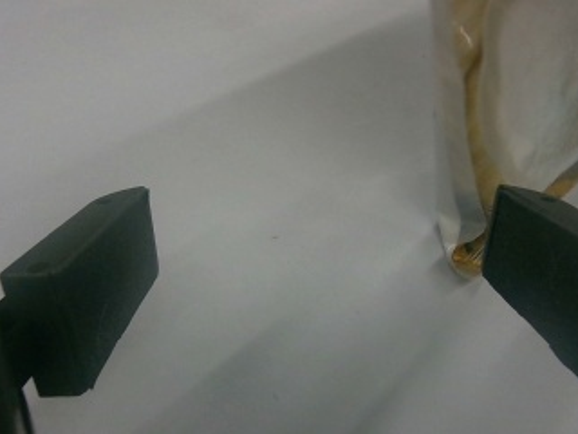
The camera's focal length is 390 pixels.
The surface at (103, 22) and the snack bag near (535, 109) sit about 273 millimetres from each other.
Measured point to point, the surface at (156, 366) and the surface at (26, 301) are 63 millimetres apart.
The surface at (103, 22) and the snack bag near (535, 109) differ in depth, and the closer of them is the snack bag near (535, 109).
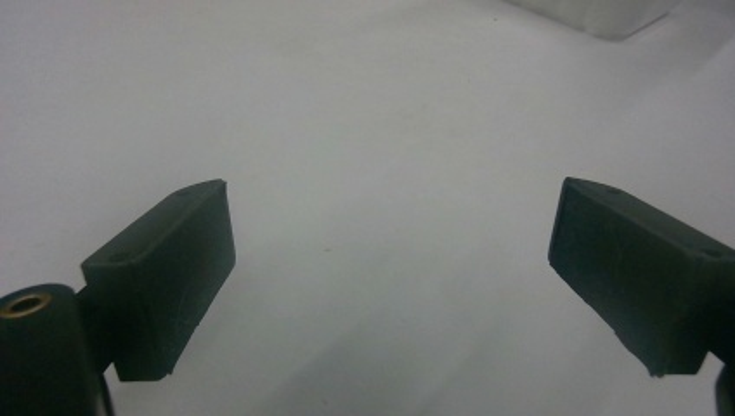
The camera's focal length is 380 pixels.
The tray near (598, 16) and the surface at (482, 207) sit about 251 millimetres from each other.
Measured point to point, the surface at (486, 59) and the surface at (536, 167) are 121 millimetres apart.
The tray near (598, 16) and the surface at (65, 111) differ in depth, and the closer of them is the surface at (65, 111).
